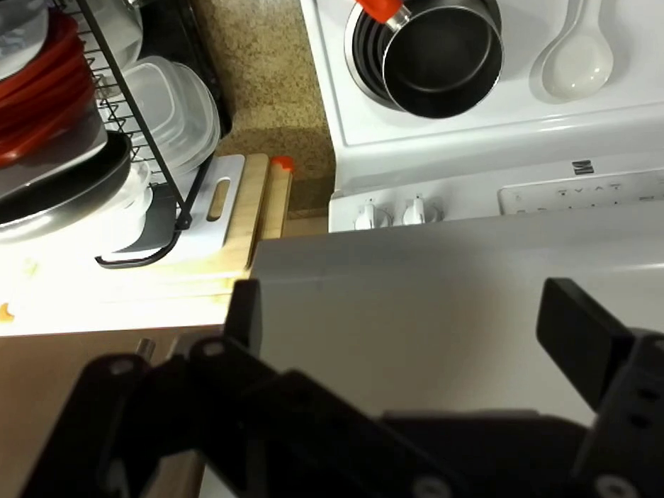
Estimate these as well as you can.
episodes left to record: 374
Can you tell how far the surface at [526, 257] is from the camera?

236mm.

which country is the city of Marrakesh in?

Marrakesh is in Morocco.

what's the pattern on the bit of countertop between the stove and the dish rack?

brown speckles

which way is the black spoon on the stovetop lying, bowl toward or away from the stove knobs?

The spoon on the stovetop is white, not black, and its bowl end is nearer the knobs.

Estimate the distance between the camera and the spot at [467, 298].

244mm.

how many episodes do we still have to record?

There are 374 episodes left to record.

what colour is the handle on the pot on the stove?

The pot's handle is orange-red.

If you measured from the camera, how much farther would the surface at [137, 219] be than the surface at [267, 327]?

408mm.

